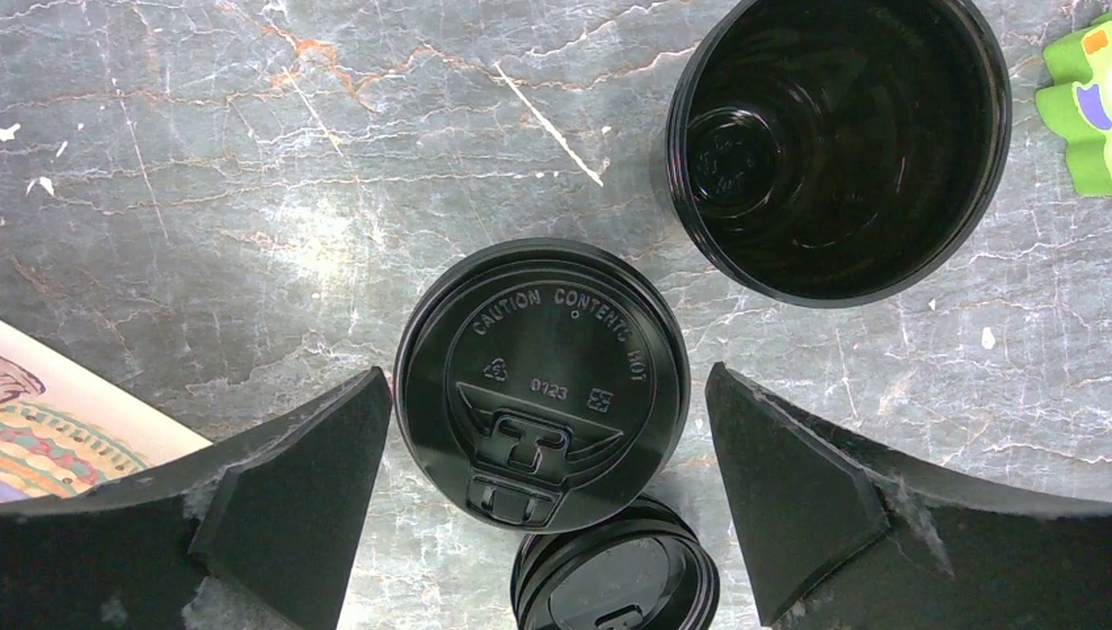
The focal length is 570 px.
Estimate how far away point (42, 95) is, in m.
0.24
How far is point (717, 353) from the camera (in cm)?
26.8
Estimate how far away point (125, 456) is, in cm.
23.1
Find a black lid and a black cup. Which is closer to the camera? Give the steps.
Black lid: at (542, 374), depth: about 16.2 cm
Black cup: at (839, 127), depth: about 20.6 cm
Compare the depths: 16.2 < 20.6
Closer: black lid
